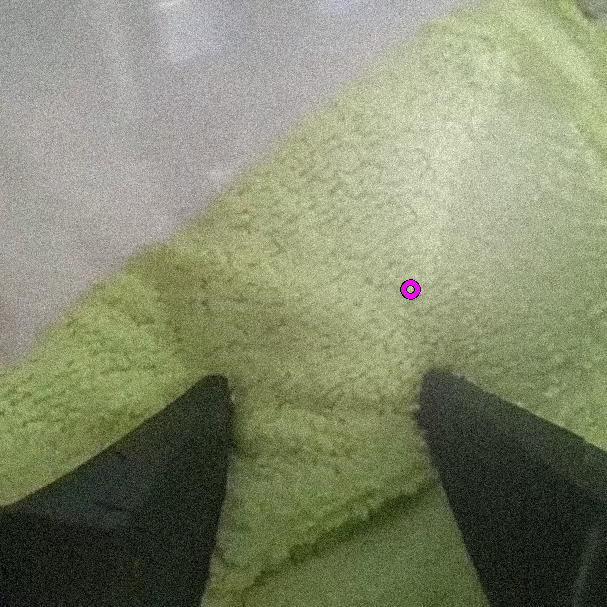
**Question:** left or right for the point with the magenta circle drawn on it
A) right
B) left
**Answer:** A

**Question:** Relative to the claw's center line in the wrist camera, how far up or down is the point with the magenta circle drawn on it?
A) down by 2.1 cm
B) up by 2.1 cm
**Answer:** B

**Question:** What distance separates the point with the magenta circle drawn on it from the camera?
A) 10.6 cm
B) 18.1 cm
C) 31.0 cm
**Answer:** A

